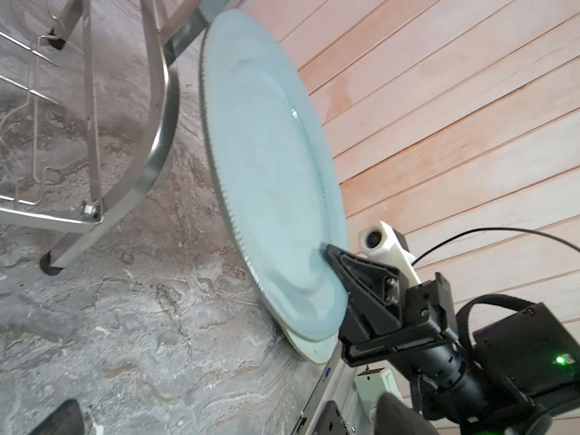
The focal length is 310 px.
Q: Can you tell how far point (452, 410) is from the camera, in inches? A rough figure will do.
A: It's 12 inches away.
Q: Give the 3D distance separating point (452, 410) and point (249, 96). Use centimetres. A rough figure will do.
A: They're about 31 centimetres apart.
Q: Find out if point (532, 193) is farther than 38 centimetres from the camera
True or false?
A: true
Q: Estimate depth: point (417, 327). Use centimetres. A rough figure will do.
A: I'd estimate 27 centimetres.
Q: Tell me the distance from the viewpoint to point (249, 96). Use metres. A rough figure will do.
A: That's 0.21 metres.
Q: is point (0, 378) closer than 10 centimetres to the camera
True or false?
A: false
